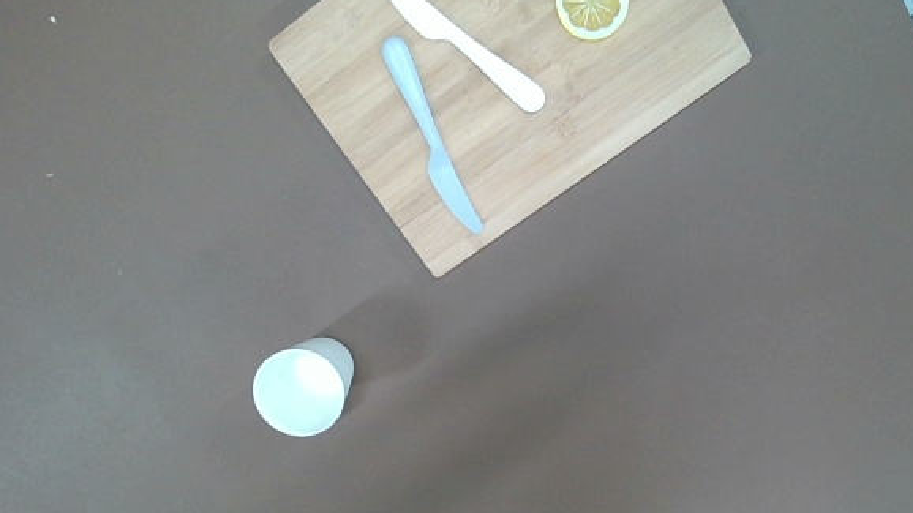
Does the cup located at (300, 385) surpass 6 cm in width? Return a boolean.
True
